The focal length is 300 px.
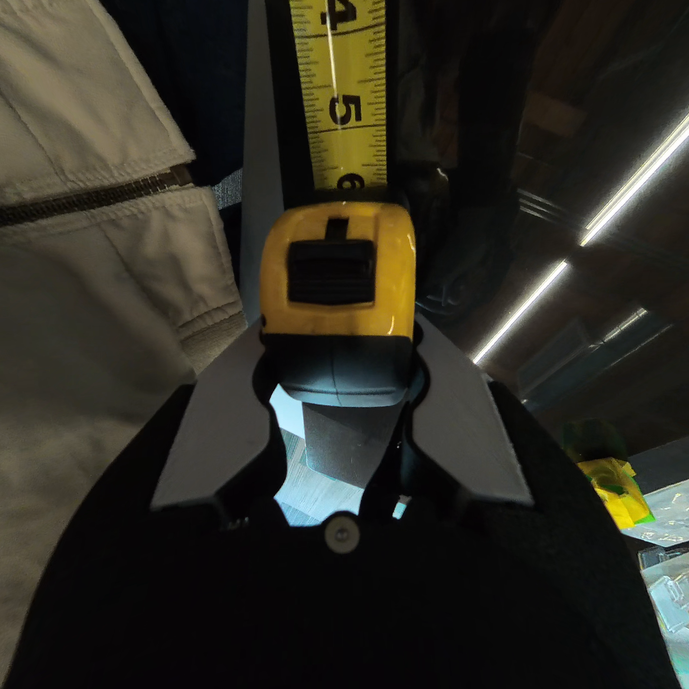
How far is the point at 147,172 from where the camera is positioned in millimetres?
172

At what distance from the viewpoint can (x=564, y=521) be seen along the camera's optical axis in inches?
2.24

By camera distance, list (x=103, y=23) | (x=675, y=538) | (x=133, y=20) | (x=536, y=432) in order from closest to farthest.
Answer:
(x=536, y=432) → (x=103, y=23) → (x=133, y=20) → (x=675, y=538)

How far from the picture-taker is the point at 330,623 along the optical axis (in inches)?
1.66

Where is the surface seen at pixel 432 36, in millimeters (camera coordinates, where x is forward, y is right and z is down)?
(99, 29, -102)

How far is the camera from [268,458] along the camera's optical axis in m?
0.070

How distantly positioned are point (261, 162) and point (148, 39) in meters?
0.127

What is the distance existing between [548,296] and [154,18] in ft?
0.881

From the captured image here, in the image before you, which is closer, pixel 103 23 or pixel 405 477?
pixel 405 477

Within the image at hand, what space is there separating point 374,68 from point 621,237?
11.1cm

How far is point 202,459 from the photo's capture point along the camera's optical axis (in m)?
0.069

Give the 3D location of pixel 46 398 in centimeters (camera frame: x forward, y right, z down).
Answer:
(13.8, -13.7, 2.5)

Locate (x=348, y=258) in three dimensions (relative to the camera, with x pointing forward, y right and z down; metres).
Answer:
(0.087, 0.001, -0.025)

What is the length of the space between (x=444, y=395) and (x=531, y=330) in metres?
0.093

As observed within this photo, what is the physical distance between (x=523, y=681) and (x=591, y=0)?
0.155 meters

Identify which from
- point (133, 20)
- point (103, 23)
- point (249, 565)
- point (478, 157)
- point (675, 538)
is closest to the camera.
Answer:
point (249, 565)

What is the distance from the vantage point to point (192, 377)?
20.7 centimetres

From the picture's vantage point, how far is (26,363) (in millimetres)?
134

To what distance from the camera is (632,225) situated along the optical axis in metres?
0.111

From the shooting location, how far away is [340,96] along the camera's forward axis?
0.358 ft

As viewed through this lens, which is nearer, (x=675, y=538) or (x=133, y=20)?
(x=133, y=20)

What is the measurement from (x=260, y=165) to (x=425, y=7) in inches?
3.36

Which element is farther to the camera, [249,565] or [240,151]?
[240,151]
